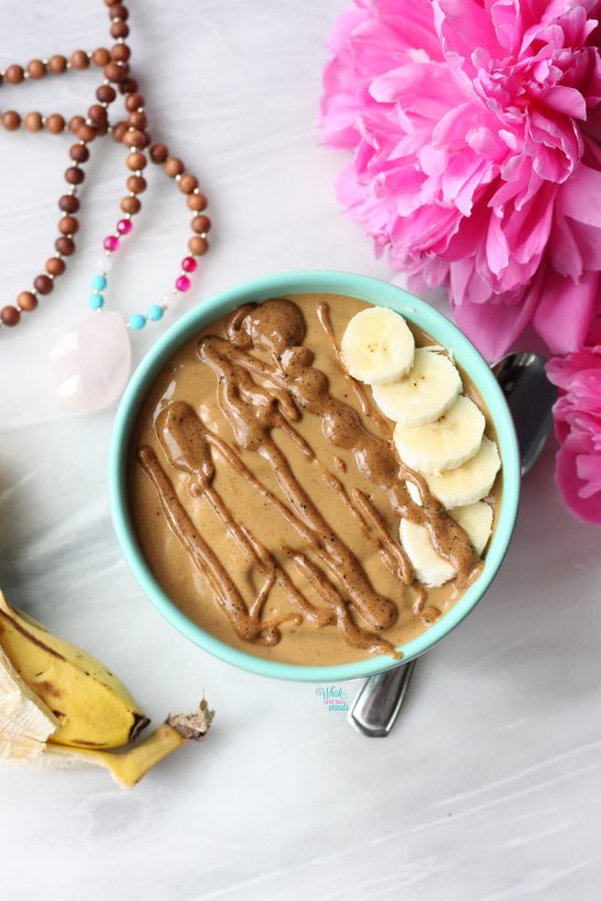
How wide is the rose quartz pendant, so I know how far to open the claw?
1.3 inches

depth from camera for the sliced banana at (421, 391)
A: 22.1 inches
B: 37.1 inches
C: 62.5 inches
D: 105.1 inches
A

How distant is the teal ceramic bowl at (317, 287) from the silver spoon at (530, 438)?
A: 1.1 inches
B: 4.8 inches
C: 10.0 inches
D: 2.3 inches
B

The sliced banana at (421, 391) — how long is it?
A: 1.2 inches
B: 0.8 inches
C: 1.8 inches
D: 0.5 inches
A

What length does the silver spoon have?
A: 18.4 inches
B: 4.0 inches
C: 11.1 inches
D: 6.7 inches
D

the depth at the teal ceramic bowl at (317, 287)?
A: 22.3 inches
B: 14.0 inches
A

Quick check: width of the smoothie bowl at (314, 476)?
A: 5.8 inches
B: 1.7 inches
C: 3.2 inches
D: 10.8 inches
A

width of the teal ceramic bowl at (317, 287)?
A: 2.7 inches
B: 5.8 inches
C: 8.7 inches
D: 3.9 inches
B

